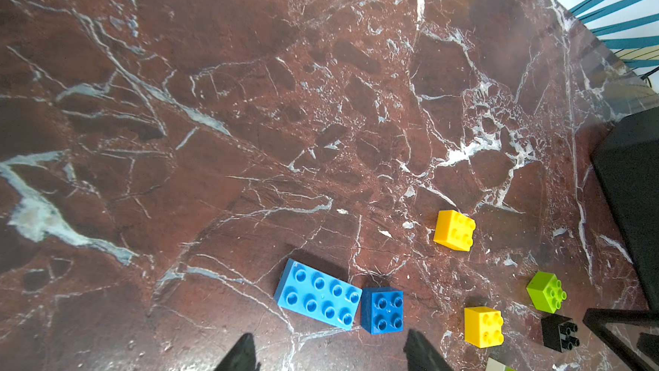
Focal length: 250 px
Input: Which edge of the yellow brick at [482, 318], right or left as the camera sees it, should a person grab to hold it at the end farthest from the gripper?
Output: right
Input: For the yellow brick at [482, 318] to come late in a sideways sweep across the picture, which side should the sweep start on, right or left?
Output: left
